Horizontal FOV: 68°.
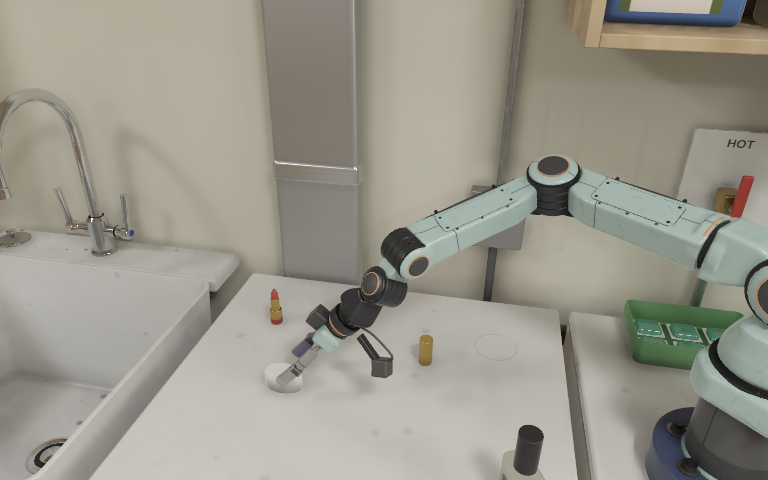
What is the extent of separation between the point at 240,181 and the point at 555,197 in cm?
63.8

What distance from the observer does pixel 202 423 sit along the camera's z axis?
784 millimetres

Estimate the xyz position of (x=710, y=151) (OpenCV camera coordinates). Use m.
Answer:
(0.520, -0.141, 0.899)

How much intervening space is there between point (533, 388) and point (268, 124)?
0.648 meters

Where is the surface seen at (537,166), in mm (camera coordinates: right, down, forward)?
(199, -95, 733)

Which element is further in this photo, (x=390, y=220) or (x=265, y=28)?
(x=390, y=220)

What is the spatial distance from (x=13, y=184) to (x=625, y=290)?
1.287 m

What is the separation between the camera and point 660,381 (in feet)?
2.853

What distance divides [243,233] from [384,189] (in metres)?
0.322

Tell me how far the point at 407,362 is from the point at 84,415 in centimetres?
75.4

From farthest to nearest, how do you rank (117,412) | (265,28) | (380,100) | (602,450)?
(380,100)
(265,28)
(117,412)
(602,450)

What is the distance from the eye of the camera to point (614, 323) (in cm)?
100.1

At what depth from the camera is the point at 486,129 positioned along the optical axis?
966 mm

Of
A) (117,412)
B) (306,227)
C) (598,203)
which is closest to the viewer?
(598,203)

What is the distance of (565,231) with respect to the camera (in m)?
1.021

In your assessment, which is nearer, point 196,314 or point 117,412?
point 117,412

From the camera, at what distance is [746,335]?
1.909 ft

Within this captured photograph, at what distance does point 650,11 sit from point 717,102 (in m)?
0.278

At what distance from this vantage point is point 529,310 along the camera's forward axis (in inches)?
40.71

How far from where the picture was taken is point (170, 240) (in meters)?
1.213

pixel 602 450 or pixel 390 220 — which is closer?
pixel 602 450

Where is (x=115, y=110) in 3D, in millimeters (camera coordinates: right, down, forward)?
(-521, -251, 1096)

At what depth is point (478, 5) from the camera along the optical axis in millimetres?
880
